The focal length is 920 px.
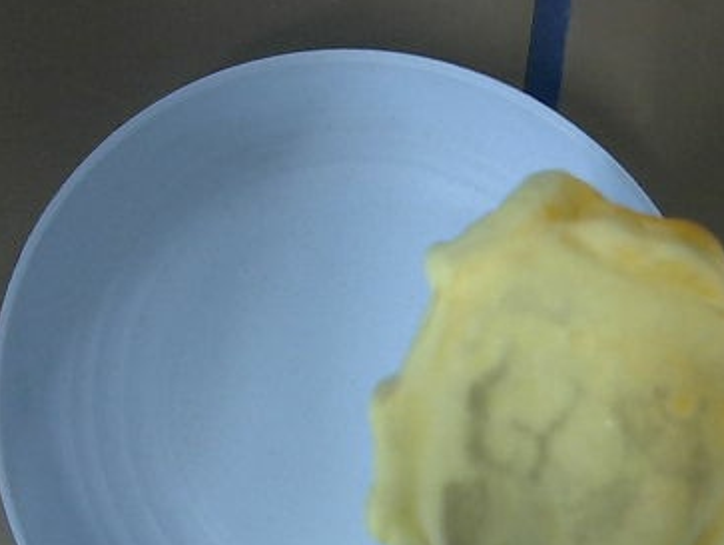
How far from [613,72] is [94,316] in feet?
0.532

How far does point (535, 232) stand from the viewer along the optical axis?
149 mm

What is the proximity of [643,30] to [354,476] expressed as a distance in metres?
0.151

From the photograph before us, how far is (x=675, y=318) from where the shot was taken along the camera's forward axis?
143 mm

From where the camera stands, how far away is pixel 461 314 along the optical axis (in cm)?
14.9

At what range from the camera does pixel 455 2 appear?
0.260 metres

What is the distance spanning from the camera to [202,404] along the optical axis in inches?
10.94

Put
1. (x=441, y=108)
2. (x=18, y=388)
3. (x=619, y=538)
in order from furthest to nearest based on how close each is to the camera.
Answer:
(x=18, y=388) > (x=441, y=108) > (x=619, y=538)

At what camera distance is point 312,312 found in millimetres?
270

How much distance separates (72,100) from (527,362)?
0.187 meters

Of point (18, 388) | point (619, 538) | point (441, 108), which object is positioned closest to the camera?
point (619, 538)

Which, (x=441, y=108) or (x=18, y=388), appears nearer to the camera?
(x=441, y=108)

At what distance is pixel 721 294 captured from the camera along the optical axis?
0.473 ft

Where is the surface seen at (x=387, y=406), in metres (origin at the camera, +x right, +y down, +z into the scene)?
(0.004, 0.022, 0.152)

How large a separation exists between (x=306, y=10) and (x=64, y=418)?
0.136 metres

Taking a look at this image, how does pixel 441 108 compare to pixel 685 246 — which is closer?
pixel 685 246

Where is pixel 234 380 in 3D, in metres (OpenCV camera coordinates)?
(-0.037, 0.032, 0.276)

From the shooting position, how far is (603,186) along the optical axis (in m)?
0.238

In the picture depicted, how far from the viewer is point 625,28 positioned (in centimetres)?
25.2

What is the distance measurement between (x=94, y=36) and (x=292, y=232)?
0.263 feet

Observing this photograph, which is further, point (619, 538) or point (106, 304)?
point (106, 304)

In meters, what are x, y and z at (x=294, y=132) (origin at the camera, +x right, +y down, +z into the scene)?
(-0.018, -0.038, 0.259)
